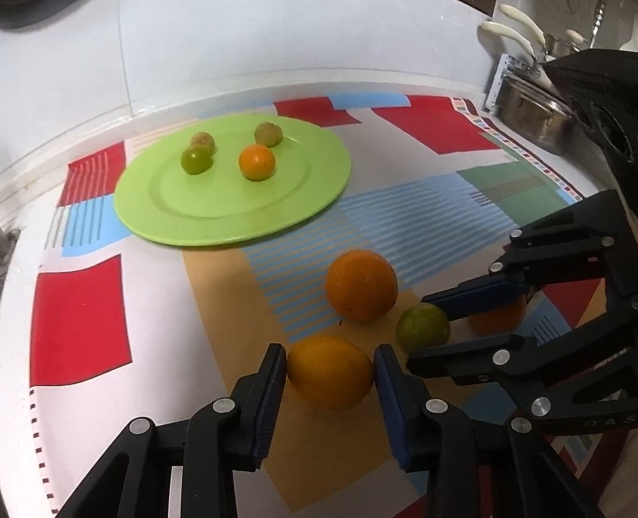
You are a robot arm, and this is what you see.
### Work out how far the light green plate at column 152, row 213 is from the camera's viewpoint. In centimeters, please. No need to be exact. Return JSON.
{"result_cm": 20}

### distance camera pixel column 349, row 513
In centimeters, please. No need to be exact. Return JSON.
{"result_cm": 9}

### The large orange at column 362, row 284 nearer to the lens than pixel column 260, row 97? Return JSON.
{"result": true}

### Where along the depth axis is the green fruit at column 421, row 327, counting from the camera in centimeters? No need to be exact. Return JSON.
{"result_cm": 13}

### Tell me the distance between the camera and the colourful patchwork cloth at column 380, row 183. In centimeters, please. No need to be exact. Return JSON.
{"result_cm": 26}

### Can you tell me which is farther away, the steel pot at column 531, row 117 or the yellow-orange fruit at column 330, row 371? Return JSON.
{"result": "steel pot"}

